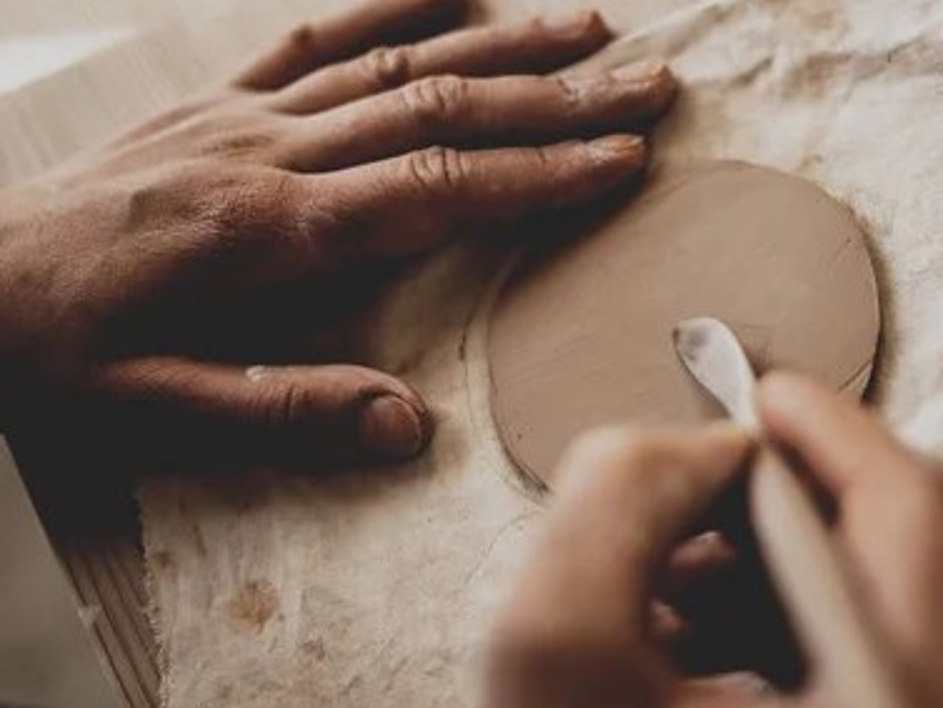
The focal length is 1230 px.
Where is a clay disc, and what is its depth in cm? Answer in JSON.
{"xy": [666, 281], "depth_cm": 27.5}
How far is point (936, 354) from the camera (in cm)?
26.4
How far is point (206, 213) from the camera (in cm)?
28.8
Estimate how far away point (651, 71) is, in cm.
30.3
